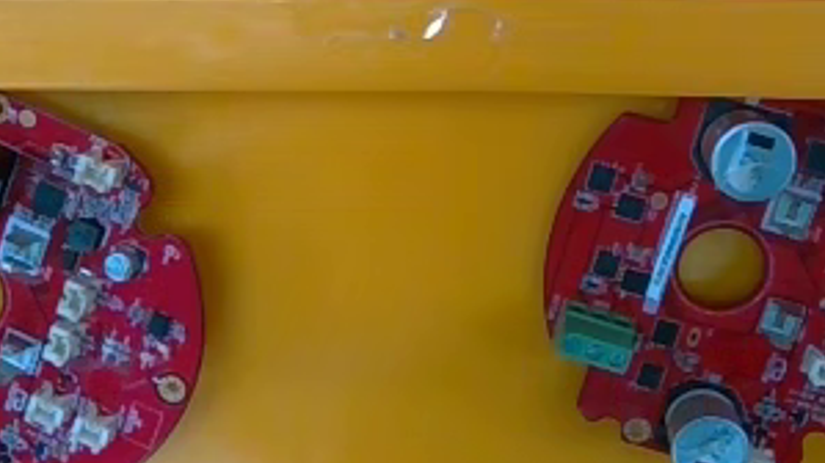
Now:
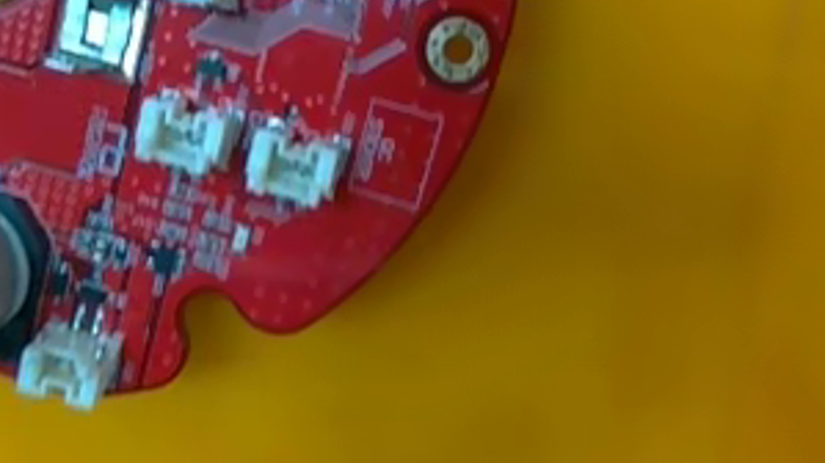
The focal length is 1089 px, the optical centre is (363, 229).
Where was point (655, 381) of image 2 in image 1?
out of view
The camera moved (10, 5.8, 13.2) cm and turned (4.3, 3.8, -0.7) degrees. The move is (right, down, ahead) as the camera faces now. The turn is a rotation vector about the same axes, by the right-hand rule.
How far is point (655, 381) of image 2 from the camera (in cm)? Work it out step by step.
Match in image 1: out of view, so can't triangulate
Depth ≈ 13.0 cm
